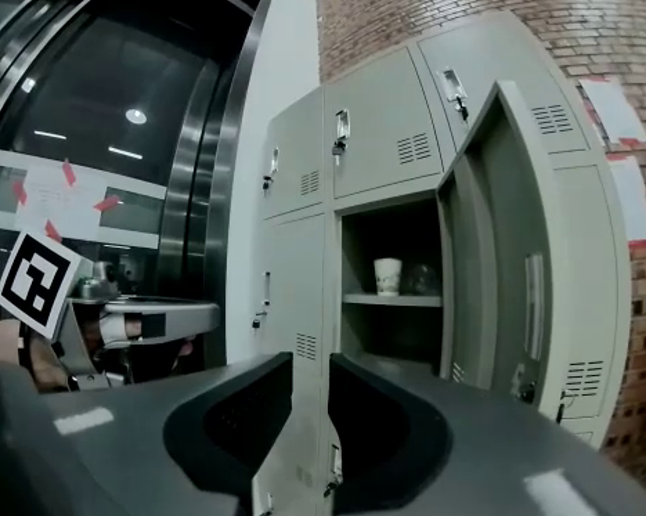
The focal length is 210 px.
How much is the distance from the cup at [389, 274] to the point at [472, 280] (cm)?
Looks like 25.7 centimetres.
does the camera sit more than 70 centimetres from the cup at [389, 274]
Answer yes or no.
No
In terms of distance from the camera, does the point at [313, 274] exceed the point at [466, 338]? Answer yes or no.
Yes
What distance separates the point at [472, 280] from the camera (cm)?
Somewhere near 24.0 centimetres.
